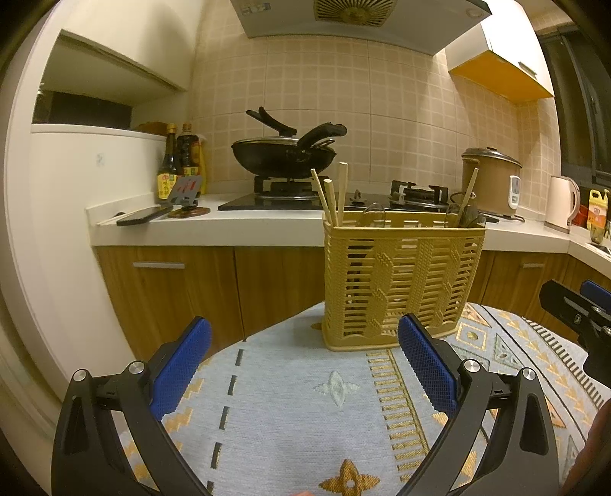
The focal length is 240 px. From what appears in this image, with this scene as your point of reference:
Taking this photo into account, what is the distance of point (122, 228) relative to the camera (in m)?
0.390

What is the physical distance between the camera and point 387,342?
247mm

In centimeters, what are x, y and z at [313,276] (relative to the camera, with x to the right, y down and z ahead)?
(1.6, 4.4, 44.2)

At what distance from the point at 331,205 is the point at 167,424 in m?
0.252

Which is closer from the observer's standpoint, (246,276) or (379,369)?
(379,369)

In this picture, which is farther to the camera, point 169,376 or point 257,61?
point 257,61

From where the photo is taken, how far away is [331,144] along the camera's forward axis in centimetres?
88.9

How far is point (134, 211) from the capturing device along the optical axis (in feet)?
1.827

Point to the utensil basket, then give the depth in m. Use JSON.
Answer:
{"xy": [403, 282], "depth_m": 0.219}

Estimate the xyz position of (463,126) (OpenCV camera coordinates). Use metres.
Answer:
(0.772, -0.617, 0.831)

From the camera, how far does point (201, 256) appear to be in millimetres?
422

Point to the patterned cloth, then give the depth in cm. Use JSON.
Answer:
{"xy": [306, 412], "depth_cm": 17.5}

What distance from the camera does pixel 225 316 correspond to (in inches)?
18.74

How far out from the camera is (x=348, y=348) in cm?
24.8

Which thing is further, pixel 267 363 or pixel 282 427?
pixel 267 363

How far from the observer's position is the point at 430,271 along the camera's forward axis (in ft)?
0.714

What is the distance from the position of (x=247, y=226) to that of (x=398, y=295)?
273 millimetres

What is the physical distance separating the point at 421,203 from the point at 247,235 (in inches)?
19.77

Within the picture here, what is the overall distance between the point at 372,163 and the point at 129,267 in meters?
0.937
